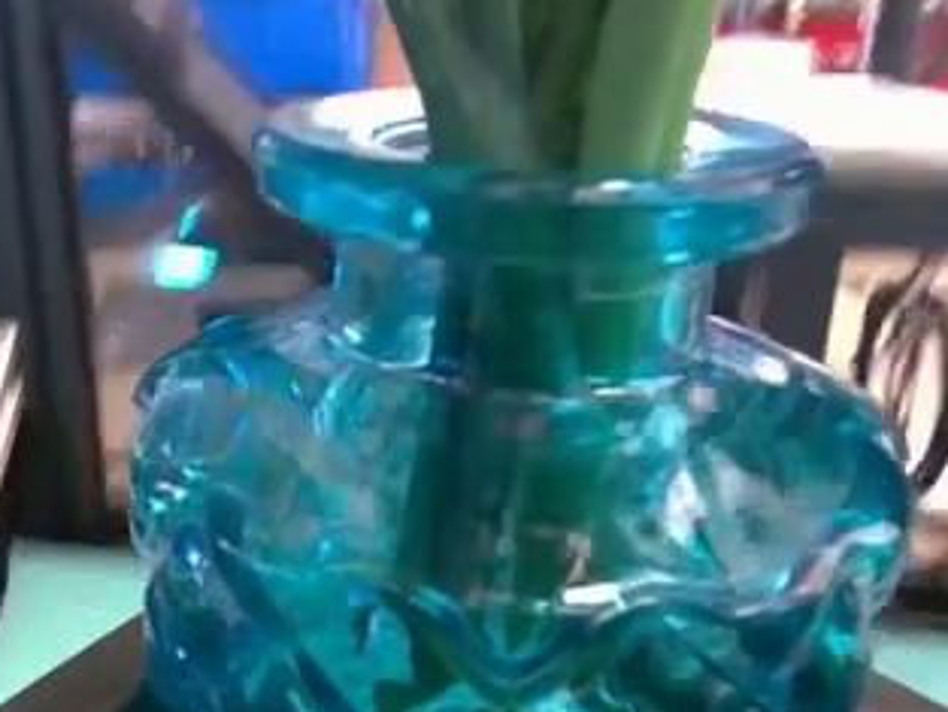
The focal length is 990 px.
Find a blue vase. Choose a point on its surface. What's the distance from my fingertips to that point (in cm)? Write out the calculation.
Where the fingertips would meet: at (461, 639), depth ≈ 10.9 cm
Blue vase: at (519, 504), depth ≈ 6.5 cm
Forward = object depth - fingertip depth = 6.5 - 10.9 = -4.4 cm
Right of the fingertips ≈ 0.0 cm
Down from the fingertips ≈ -1.6 cm
Distance = sqrt(forward^2 + right^2 + down^2) = sqrt((-4.4)^2 + 0.0^2 + (-1.6)^2) = 4.7 cm
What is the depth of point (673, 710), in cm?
6.6
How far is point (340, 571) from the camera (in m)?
0.066
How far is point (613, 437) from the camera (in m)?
0.067
